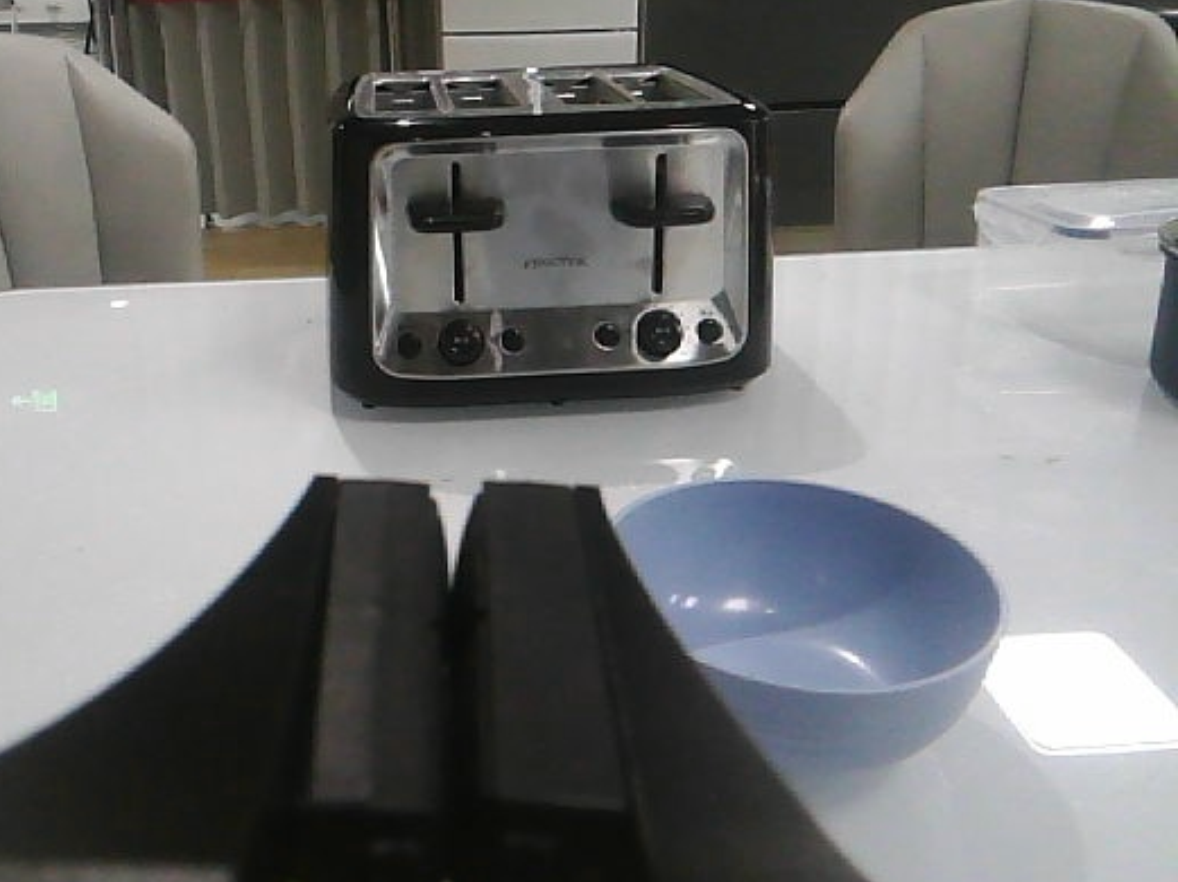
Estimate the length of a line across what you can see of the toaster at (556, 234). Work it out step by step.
Physical size ≈ 24.9 cm
Edges: (328, 242), (769, 227)
Size in pixels = √((769 − 328)² + (242 − 227)²) = 441 px
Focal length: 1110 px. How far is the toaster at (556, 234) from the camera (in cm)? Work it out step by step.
Depth = focal length × physical size / size in pixels = 1110 × 24.9 / 441 = 62.7 cm
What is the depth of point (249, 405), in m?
0.68
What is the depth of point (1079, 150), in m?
1.52
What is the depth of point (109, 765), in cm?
6.8
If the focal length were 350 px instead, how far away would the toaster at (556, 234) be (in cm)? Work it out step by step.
Depth = focal length × physical size / size in pixels = 350 × 24.9 / 441 = 19.8 cm
